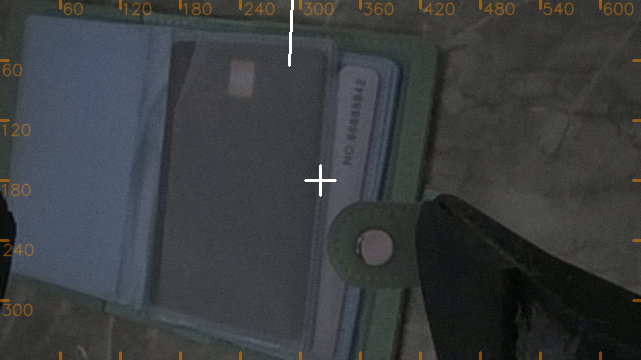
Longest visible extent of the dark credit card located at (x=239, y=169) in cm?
9 cm
